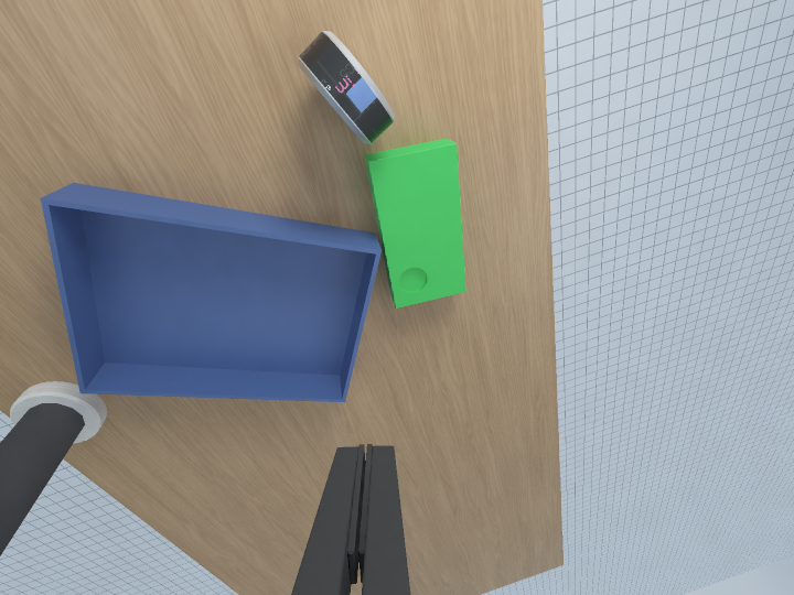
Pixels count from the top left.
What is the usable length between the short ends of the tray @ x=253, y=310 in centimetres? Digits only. 27.7
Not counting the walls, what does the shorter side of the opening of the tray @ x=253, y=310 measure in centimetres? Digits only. 20.5
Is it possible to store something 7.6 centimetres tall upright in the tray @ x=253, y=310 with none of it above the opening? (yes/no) no
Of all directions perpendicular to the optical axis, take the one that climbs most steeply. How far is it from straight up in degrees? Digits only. 57
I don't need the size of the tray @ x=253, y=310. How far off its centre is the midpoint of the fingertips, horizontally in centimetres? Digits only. 17.0
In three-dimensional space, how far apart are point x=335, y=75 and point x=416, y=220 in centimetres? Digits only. 15.9
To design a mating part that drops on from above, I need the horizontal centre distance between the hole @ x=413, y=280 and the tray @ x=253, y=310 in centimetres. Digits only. 20.4
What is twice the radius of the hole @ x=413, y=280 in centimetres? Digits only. 3.3
